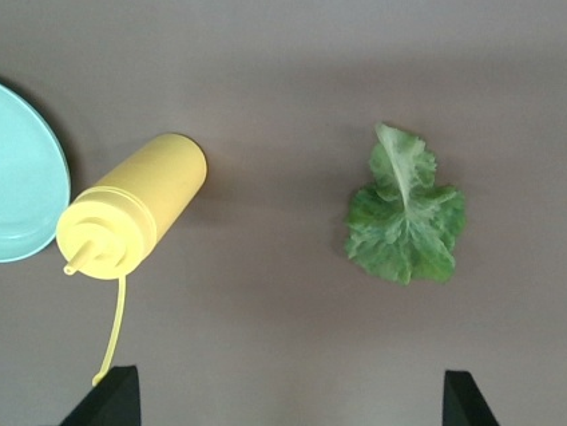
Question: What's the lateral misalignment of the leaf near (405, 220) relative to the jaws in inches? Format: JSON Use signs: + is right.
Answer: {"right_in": 3.3}

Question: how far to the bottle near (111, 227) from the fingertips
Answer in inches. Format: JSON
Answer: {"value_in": 9.2}

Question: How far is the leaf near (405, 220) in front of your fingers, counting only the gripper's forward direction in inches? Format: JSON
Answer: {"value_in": 12.9}

